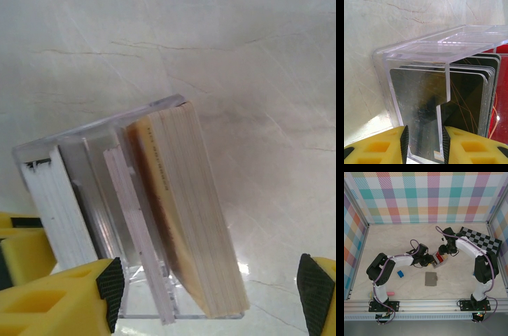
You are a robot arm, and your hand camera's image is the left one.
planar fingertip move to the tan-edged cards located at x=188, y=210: left: 0.8 cm / up: 1.5 cm
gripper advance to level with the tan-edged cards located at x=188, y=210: 1.5 cm
